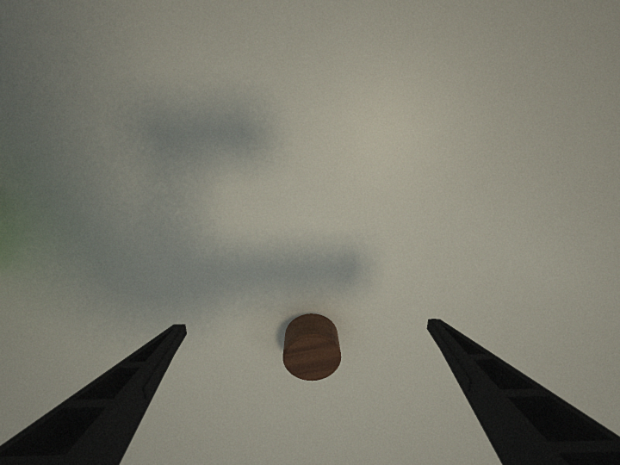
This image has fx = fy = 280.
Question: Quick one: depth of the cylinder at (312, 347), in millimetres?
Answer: 171 millimetres

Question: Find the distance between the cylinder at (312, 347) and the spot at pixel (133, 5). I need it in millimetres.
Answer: 199 millimetres

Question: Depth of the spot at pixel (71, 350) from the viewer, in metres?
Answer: 0.198 metres

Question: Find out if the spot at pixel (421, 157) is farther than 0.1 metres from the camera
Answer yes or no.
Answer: yes

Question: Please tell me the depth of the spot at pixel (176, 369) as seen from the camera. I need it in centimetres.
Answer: 20.5 centimetres

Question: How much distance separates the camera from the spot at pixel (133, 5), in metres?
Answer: 0.133 metres

